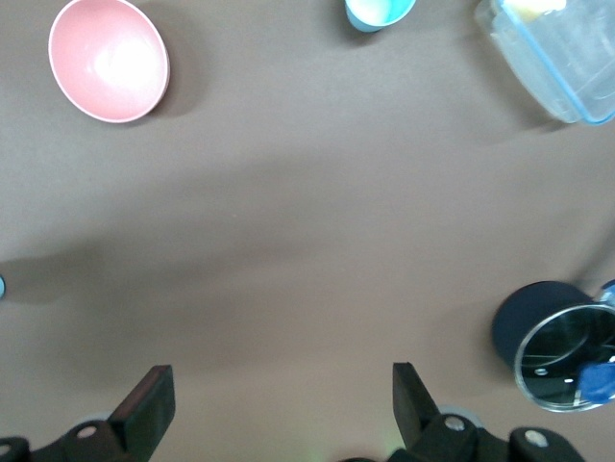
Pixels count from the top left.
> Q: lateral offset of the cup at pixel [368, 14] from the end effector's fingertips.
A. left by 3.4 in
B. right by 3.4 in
B. right by 3.4 in
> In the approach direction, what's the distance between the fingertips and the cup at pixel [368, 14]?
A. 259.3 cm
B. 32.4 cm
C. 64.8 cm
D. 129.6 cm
B. 32.4 cm
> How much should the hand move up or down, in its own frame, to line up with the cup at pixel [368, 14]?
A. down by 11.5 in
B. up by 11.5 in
B. up by 11.5 in
